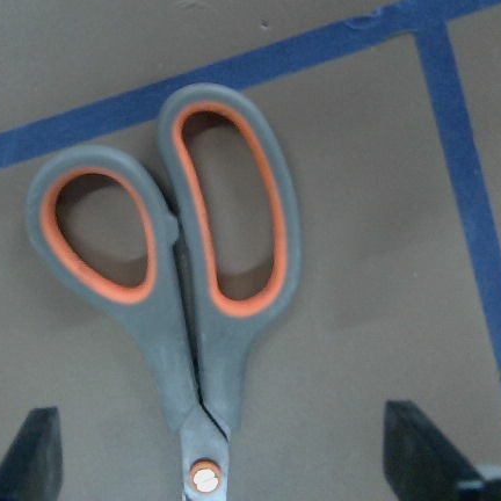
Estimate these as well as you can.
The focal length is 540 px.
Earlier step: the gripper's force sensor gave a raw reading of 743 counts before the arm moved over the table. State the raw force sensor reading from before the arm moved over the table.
The raw force sensor reading was 743 counts.
For the fingertips to meet the scissors at x=183, y=314, what sideways, vertical and forward/back shift is required? (Unit: metres)
0.010 left, 0.029 up and 0.008 forward
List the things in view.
Scissors, blue tape, dark gripper fingers, grey surface
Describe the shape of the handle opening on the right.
It is a long, narrow oval.
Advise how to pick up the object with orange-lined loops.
Grip the handles, keeping the blades closed
